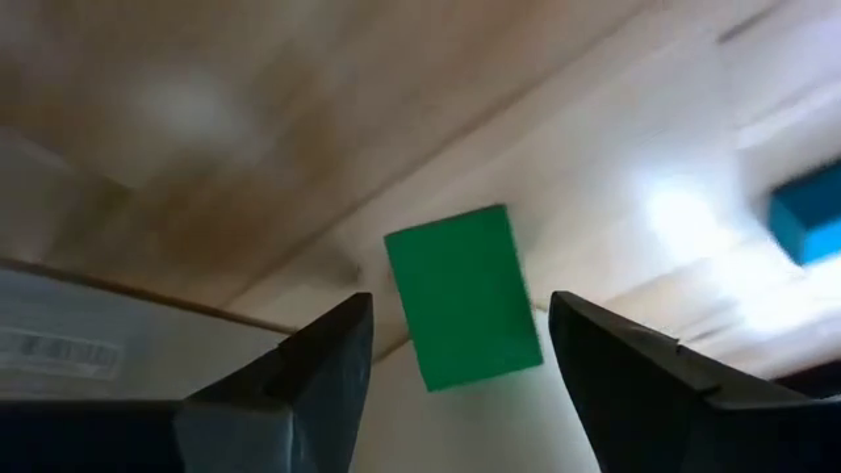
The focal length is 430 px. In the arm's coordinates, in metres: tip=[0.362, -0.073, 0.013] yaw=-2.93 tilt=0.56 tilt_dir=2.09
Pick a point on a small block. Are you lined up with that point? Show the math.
Small block: pixel (463, 296)
Going straight down, the gripper lands at: (467, 310)
Offset right in the image ≈ -0.001 m
Offset up in the image ≈ 0.008 m
Image right, in the arm's axes = (cos(yaw), sin(yaw)) = (cos(-2.93), sin(-2.93)) = (-0.978, -0.210)
Image up, in the arm's axes = (-sin(yaw), cos(yaw)) = (0.210, -0.978)
Move = offset right × image right + offset up × image up = -0.001 × (-0.978, -0.210) + 0.008 × (0.210, -0.978) = (0.003, -0.008) m
New position = tip + move = (0.362, -0.073) + (0.003, -0.008) = (0.365, -0.081) m
Distance to move = √(0.003² + (-0.008)²) = 0.009 m
Lined up (within 0.02 m)? 0.009 < 0.02, so yes
